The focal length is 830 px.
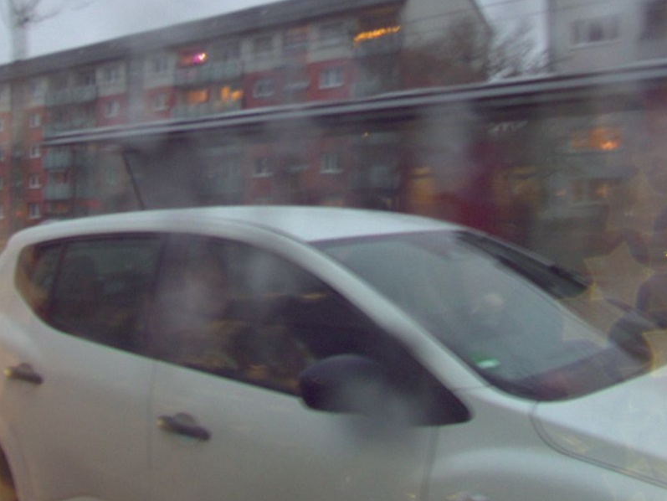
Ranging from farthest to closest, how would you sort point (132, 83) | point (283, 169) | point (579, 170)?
point (132, 83) → point (283, 169) → point (579, 170)

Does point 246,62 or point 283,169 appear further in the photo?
point 246,62

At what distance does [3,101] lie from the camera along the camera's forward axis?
7332cm

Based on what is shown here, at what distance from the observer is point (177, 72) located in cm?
6028

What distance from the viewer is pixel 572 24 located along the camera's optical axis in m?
44.0

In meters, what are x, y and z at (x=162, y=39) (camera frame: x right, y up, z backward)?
(-13.79, 16.48, -65.48)

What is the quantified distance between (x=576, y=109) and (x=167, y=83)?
56.0 metres

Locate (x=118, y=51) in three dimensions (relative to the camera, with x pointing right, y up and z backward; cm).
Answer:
(-1793, 1601, -6718)

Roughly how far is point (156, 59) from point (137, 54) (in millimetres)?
2008

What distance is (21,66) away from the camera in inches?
555

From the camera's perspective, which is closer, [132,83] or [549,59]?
[549,59]

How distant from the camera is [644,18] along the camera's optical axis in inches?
1683

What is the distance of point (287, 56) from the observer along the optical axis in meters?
55.2

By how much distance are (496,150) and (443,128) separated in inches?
23.2

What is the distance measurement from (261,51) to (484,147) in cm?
4910

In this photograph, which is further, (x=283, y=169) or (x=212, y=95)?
(x=212, y=95)

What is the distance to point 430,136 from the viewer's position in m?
8.88

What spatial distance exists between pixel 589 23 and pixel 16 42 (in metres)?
35.7

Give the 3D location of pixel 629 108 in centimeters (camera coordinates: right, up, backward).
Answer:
(263, 125, -780)

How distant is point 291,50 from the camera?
178 feet

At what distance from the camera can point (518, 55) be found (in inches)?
1631

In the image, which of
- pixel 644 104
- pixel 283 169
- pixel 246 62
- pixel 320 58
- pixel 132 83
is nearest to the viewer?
pixel 644 104

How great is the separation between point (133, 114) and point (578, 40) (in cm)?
3421
